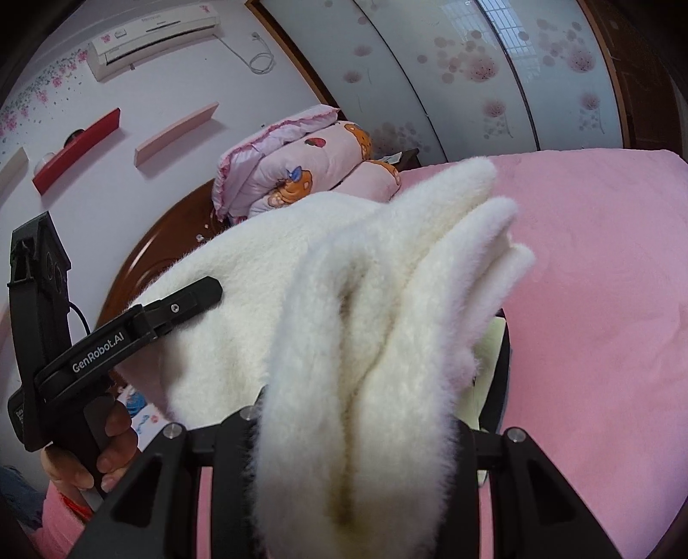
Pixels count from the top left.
Please compute the straight-line distance between the spot at 399,78 and the spot at 345,108. (Unit: cm) 52
When you look at this picture and think about how far things are from the camera, which would you say is nearer, the spot at 409,118 or the spot at 568,240? spot at 568,240
How far is the spot at 545,244 to the spot at 409,118? (Unit: cm) 160
Does the spot at 545,244 appear closer to the camera than the spot at 262,96 in this picture? (yes/no) Yes
camera to the spot at 399,78 distance pls
(Unit: cm) 130
Tell me the distance between the camera and the spot at 219,105. (Unit: cm) 109
What's the distance to the spot at 345,108 from the camera position? (Unit: cm) 168
How long would a straight line from the spot at 219,105 to the spot at 262,96 be? (Unit: cm) 34
